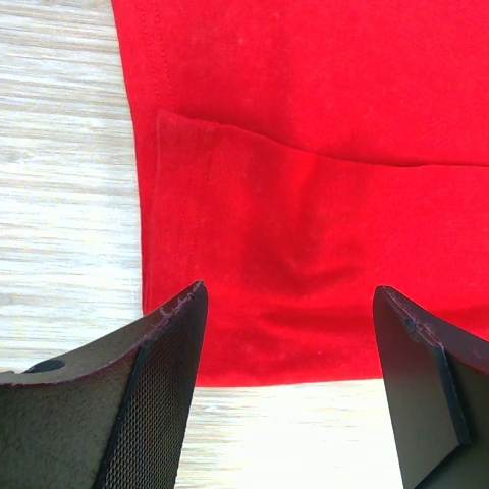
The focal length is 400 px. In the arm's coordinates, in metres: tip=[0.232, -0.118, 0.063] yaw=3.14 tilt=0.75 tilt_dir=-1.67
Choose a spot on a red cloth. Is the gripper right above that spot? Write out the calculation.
Red cloth: pixel (475, 112)
Spot straight below the gripper: (285, 269)
Error right in the picture ≈ 0.093 m
Error up in the picture ≈ 0.078 m
Picture right, in the arm's axes = (cos(yaw), sin(yaw)) = (cos(3.14), sin(3.14)) = (-1.000, 0.002)
Picture up, in the arm's axes = (-sin(yaw), cos(yaw)) = (-0.002, -1.000)
Move = error right * picture right + error up * picture up = 0.093 * (-1.000, 0.002) + 0.078 * (-0.002, -1.000) = (-0.093, -0.078) m
Target = tip + move = (0.232, -0.118) + (-0.093, -0.078) = (0.139, -0.196) m
Length of the move = sqrt((-0.093)^2 + (-0.078)^2) = 0.121 m
Lined up (within 0.02 m)? 0.121 >= 0.02, so no
